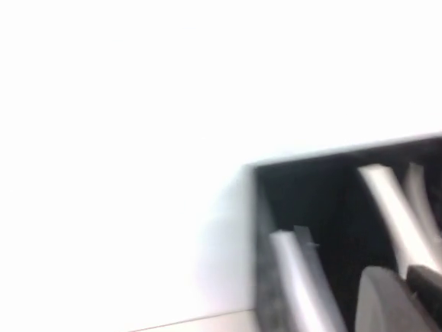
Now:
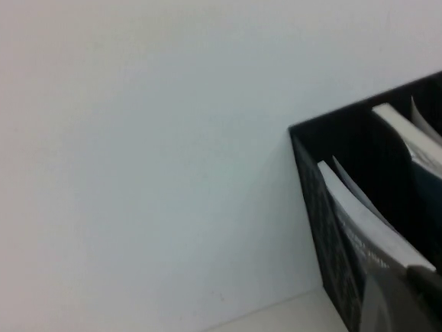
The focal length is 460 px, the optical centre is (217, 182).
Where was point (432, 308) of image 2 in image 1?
on the gripper
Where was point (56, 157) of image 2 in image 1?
out of view
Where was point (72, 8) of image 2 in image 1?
out of view
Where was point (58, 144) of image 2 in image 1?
out of view
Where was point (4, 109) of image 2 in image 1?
out of view
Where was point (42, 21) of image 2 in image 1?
out of view
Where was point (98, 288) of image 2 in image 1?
out of view
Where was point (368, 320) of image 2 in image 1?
on the gripper
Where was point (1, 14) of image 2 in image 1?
out of view
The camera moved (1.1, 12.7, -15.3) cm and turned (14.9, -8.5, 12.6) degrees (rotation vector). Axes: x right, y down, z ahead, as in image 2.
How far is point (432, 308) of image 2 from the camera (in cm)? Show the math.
Match in image 1: it moves with the camera, so can't triangulate
Depth ≈ 8.8 cm
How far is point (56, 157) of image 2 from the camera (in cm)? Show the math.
Match in image 1: out of view, so can't triangulate
Depth ≈ 49.0 cm
